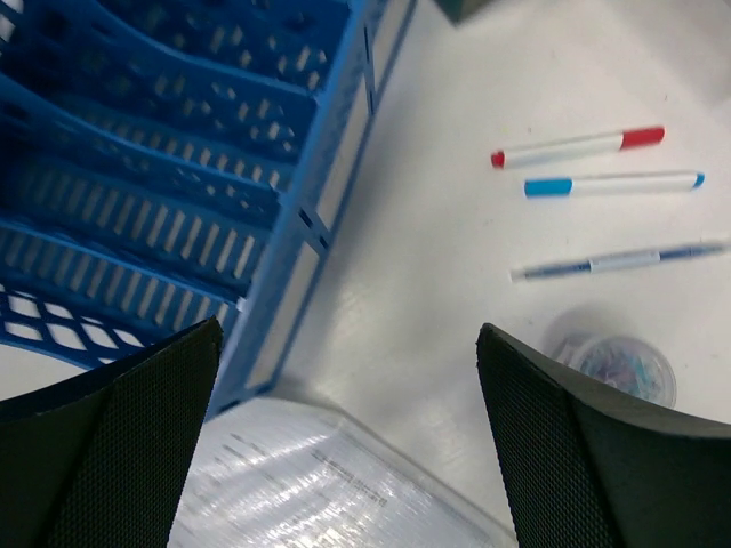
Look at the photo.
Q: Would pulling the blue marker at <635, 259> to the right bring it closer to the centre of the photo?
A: No
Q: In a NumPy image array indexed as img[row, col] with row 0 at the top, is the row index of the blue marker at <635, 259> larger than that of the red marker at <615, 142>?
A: Yes
